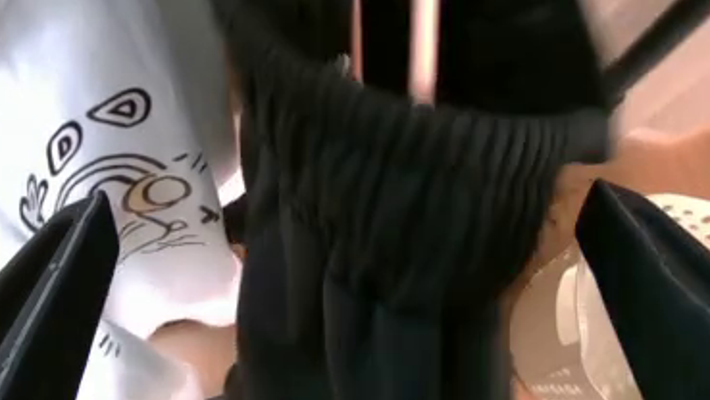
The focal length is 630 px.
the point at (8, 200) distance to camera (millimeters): 267
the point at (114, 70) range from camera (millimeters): 305
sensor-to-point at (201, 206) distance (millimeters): 492
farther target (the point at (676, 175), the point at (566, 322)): point at (676, 175)
